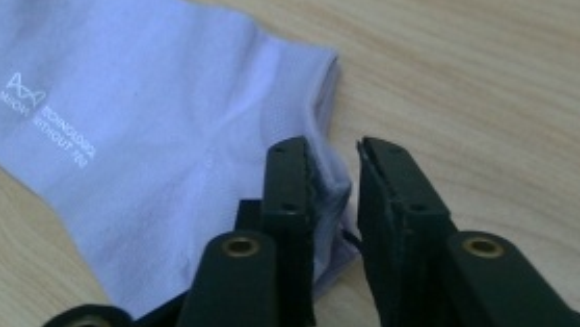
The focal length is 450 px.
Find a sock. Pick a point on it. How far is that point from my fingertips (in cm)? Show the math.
Where the fingertips would meet: at (330, 171), depth: about 11.2 cm
Sock: at (121, 88), depth: about 14.5 cm
Ahead = object depth - fingertip depth = 14.5 - 11.2 = 3.3 cm
Right of the fingertips: about -6.4 cm
Down from the fingertips: about -2.5 cm
Distance = sqrt(ahead^2 + right^2 + down^2) = sqrt(3.3^2 + (-6.4)^2 + (-2.5)^2) = 7.6 cm
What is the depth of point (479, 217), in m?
0.126
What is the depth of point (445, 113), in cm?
13.9
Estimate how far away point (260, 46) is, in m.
0.142
